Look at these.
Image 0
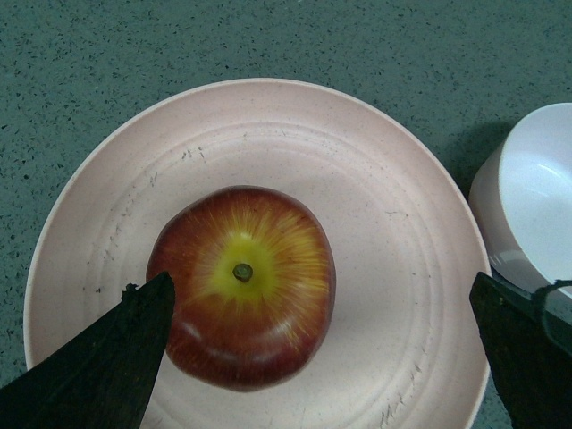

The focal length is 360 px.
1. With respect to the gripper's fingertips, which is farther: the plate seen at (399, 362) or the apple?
The plate.
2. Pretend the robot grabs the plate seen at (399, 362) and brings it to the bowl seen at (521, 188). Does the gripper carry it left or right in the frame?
Right.
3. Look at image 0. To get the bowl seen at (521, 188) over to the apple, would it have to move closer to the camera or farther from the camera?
Closer.
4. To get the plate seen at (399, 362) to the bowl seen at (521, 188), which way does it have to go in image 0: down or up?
Up.
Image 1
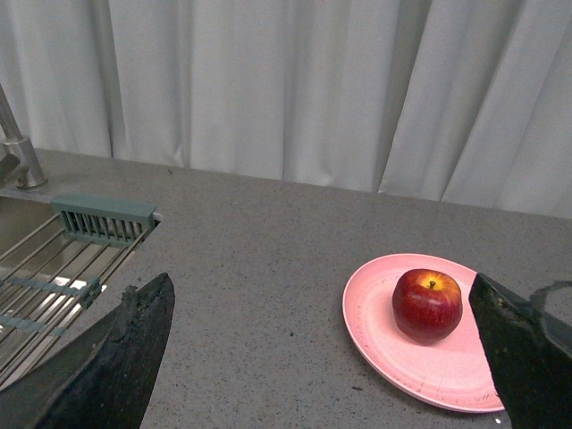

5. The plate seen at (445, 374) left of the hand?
No.
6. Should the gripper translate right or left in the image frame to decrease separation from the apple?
Right.
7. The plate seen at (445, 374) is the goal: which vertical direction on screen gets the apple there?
Down.
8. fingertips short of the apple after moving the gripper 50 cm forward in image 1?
No.
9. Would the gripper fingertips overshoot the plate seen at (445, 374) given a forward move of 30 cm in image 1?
Yes.
